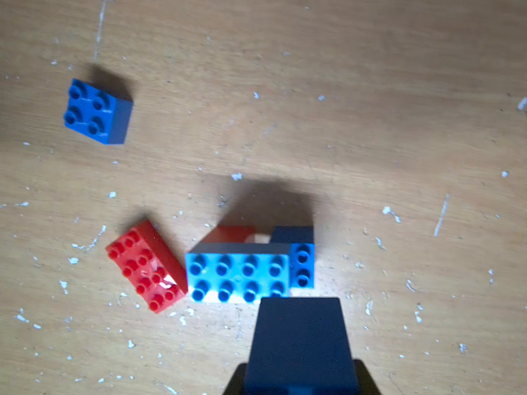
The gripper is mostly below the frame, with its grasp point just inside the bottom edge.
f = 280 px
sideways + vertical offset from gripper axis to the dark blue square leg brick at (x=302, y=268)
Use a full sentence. To center the dark blue square leg brick at (x=302, y=268) on the tool axis, the gripper moves 0.3in to the right and 0.9in down.
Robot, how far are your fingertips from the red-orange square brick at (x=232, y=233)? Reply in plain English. Distance from the fingertips to the red-orange square brick at (x=232, y=233): 5.1in.
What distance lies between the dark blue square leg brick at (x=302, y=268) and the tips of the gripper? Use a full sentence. The straight-line distance between the gripper tips and the dark blue square leg brick at (x=302, y=268) is 3.7in.
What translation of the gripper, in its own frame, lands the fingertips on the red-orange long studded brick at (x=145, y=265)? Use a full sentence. The fingertips will meet the red-orange long studded brick at (x=145, y=265) after a gripper-frame move of 4.4in to the left, 1.4in down and 4.4in forward.
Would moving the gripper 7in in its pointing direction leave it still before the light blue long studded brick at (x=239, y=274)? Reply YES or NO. NO
